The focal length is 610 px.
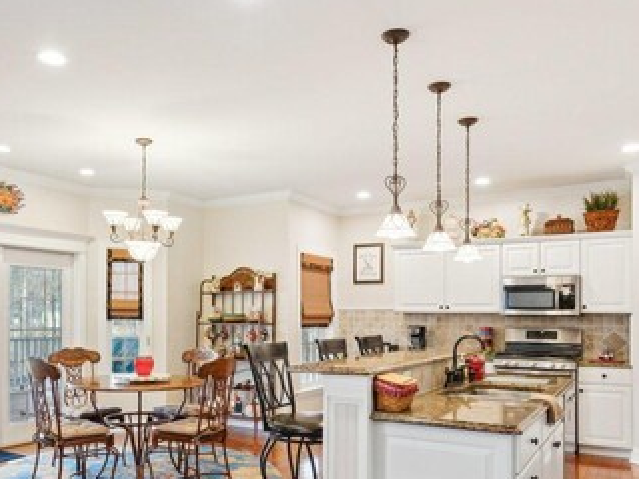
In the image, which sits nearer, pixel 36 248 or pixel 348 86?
pixel 348 86

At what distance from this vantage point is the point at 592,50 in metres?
3.45

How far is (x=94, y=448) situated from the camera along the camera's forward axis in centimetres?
548

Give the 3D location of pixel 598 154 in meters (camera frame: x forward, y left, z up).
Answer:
(5.53, -2.35, 0.69)

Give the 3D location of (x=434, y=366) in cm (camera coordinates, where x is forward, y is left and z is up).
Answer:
(353, -66, -75)

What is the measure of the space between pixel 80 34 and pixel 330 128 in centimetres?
207

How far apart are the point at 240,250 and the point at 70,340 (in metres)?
2.14

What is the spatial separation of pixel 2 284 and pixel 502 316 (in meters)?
5.18

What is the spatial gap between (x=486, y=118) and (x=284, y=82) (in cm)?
159

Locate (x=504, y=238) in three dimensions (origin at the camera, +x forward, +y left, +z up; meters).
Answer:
(6.59, -1.91, -0.02)

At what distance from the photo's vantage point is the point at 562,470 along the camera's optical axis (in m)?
3.62

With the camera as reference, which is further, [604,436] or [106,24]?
[604,436]

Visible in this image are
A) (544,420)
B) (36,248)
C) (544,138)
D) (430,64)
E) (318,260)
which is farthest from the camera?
(318,260)

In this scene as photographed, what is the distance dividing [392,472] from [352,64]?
2.19 meters

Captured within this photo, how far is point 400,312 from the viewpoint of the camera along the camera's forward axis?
7.10m

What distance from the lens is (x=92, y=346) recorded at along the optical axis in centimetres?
622

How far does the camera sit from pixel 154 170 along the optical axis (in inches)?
230

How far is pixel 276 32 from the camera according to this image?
3113 mm

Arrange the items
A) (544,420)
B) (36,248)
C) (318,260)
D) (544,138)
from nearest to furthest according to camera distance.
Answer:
1. (544,420)
2. (544,138)
3. (36,248)
4. (318,260)

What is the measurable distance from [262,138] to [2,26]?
7.37 ft

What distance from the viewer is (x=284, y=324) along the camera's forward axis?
21.9ft

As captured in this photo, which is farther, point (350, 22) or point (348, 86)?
point (348, 86)

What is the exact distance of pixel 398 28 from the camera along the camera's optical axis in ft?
10.2
